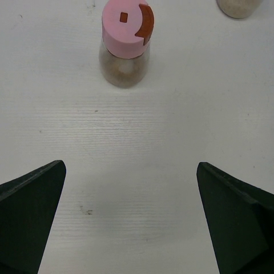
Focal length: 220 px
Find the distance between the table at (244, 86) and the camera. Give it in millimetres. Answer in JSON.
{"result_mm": 315}

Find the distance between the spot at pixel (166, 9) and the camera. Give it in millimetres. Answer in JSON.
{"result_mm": 312}

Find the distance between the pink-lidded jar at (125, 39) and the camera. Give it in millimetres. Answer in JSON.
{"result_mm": 193}

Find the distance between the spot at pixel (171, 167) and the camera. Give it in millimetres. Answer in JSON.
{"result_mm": 295}

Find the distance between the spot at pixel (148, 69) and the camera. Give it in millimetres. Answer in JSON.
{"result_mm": 300}

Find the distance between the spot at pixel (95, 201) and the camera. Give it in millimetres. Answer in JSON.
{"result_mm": 281}

